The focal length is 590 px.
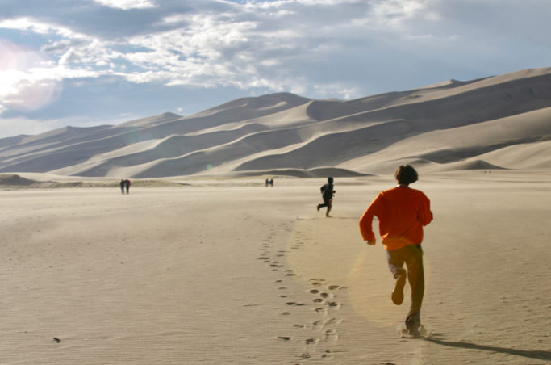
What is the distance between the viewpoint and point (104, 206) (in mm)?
26118

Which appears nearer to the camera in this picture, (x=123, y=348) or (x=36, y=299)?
(x=123, y=348)

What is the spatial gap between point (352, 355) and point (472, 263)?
584 cm

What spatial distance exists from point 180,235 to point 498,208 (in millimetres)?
12720

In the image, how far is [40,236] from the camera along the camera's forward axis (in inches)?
581

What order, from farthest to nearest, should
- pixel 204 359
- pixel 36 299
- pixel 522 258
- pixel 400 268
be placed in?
pixel 522 258, pixel 36 299, pixel 400 268, pixel 204 359

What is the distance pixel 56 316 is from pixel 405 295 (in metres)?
4.70

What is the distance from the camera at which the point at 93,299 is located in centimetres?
776

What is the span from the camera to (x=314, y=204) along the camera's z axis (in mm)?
27340

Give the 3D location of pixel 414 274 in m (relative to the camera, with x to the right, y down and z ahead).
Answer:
(1.46, 0.97, 6.22)

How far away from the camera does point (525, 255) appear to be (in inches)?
444

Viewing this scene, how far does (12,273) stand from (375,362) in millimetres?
6954

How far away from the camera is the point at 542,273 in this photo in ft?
31.1

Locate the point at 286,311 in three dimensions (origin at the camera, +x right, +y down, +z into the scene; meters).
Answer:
(0.14, 1.57, 7.11)

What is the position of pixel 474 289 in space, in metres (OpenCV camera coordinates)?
(2.84, 1.53, 8.44)

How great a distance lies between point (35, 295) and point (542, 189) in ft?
122

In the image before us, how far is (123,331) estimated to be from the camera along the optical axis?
6.20 metres

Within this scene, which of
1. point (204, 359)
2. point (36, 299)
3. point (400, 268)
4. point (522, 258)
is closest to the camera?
point (204, 359)

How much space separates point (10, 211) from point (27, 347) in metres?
19.1

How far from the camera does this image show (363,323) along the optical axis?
21.7 feet

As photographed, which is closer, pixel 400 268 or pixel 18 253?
pixel 400 268

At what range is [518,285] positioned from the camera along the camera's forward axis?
28.2ft

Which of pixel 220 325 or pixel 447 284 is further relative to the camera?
pixel 447 284
